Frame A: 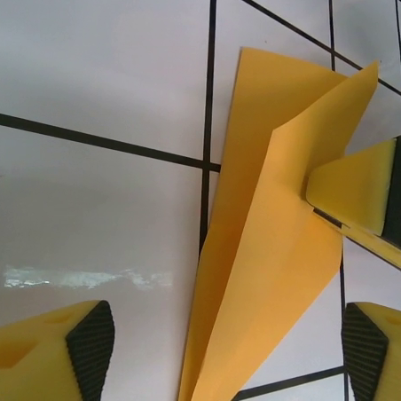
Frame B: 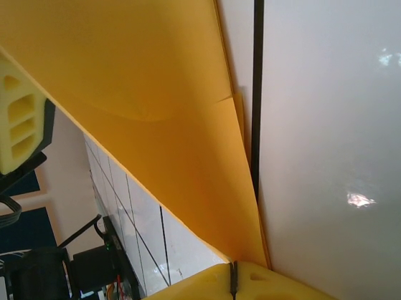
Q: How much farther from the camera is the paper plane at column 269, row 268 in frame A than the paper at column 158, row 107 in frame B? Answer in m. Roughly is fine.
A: 0.08 m
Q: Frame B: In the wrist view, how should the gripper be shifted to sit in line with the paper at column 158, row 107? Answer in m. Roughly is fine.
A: left by 0.02 m and up by 0.05 m
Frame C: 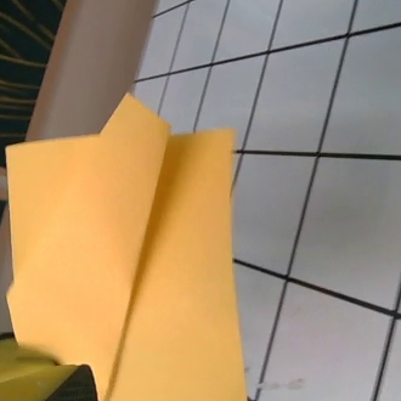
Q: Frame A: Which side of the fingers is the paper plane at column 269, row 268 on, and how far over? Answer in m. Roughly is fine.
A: right by 0.02 m
